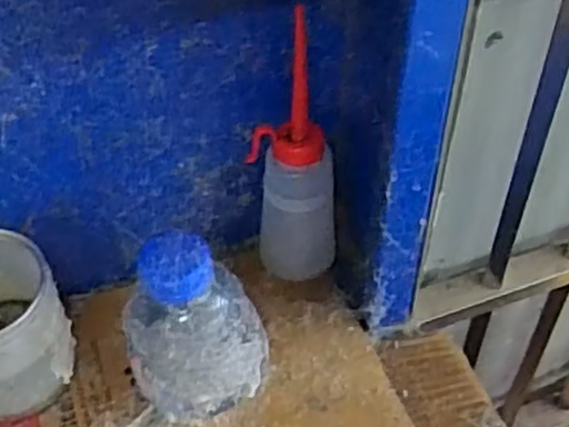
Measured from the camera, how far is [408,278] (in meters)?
0.49

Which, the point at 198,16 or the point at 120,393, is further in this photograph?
the point at 120,393

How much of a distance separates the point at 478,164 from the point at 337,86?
0.27 m

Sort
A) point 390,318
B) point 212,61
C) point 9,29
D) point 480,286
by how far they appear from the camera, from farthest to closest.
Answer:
point 480,286 > point 390,318 > point 212,61 > point 9,29

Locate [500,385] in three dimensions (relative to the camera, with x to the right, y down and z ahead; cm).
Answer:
(28.9, 23.0, 104.9)

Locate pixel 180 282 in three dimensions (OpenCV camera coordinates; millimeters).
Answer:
(-55, 37, 410)

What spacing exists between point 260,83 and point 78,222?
0.482ft

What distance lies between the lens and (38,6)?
0.39m

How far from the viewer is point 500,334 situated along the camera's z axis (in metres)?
1.04

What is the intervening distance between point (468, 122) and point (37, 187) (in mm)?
384

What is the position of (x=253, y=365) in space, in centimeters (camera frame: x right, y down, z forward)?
(-1.8, 9.1, 46.3)

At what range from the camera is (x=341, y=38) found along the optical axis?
476 mm

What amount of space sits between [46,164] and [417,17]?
0.758ft

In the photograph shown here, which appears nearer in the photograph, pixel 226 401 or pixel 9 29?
pixel 9 29

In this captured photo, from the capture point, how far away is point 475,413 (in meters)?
0.48

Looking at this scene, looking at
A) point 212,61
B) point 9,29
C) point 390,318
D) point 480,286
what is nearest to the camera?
point 9,29

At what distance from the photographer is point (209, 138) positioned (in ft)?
1.60

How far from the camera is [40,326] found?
0.43 m

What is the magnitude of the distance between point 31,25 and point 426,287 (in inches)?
19.84

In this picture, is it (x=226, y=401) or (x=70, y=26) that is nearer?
(x=70, y=26)

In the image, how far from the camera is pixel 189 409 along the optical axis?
0.45 meters

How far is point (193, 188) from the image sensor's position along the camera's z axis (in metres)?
0.51

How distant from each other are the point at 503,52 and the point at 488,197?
0.17m
